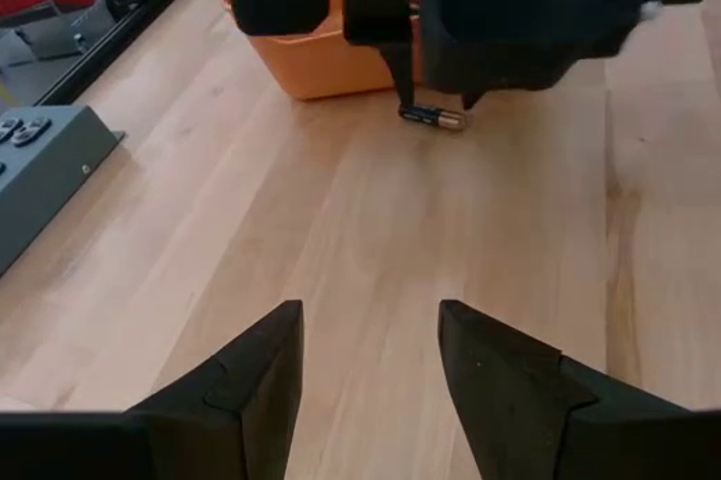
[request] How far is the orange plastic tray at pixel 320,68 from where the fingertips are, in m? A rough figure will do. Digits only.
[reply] 0.22
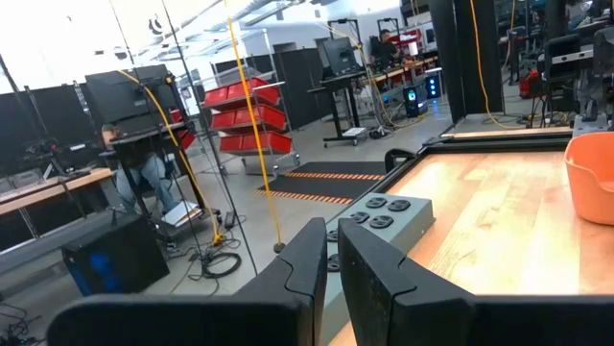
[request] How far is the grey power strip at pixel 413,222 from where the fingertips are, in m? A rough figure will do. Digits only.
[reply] 0.34
